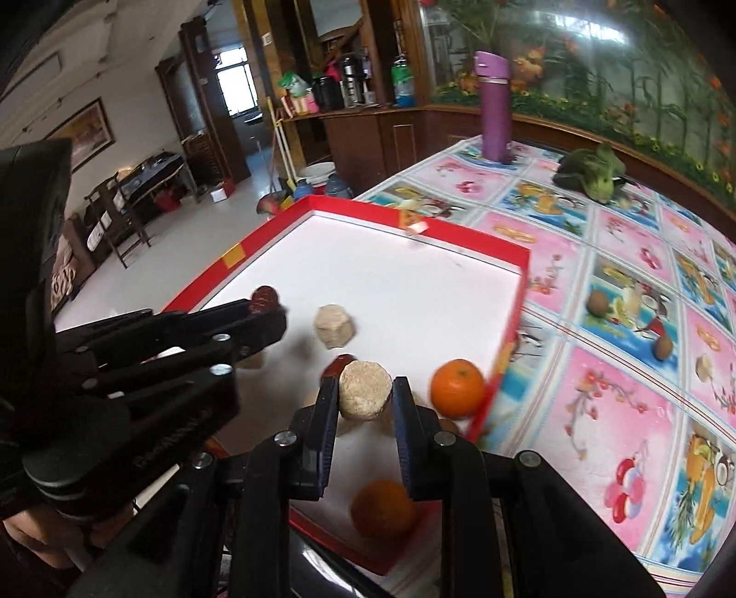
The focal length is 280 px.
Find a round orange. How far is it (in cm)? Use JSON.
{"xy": [458, 385], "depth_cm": 14.1}
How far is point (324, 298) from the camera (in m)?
0.24
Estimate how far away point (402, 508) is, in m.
0.10
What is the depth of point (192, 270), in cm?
179.4
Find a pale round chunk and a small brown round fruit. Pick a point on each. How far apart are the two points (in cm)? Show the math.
Pale round chunk: pixel (364, 381), depth ≈ 12.3 cm
Small brown round fruit: pixel (596, 306), depth ≈ 18.3 cm
Offset in the image plane ≈ 20.2 cm
Depth offset = 18.3 - 12.3 = 6.0 cm
Total distance = √(offset in the image plane² + depth offset²) = √(20.2² + 6.0²) = 21.1 cm
